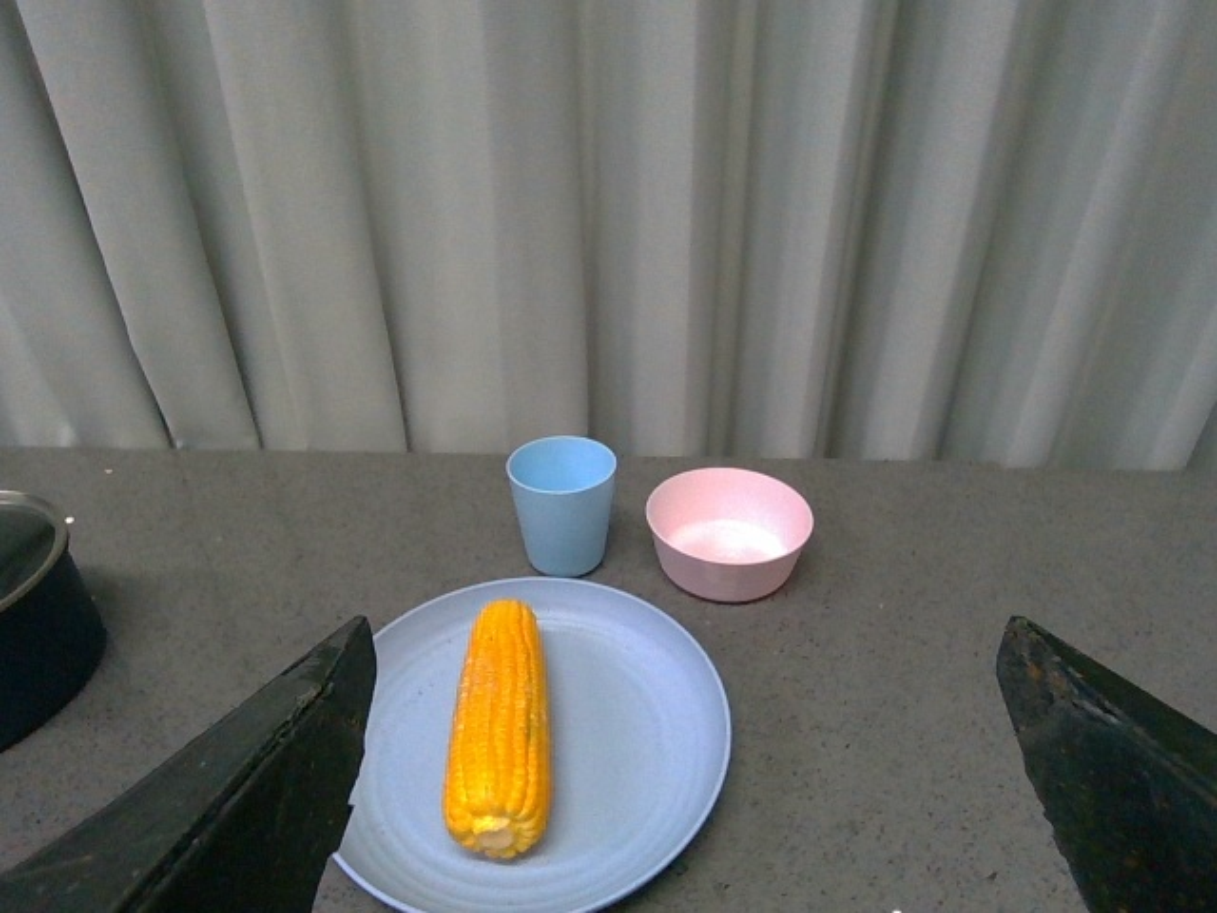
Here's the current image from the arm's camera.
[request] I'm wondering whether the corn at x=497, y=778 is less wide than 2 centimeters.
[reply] no
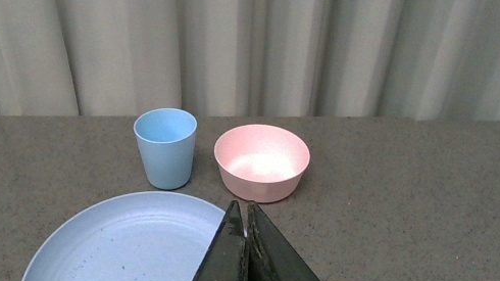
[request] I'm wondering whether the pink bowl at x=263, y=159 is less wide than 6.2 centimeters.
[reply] no
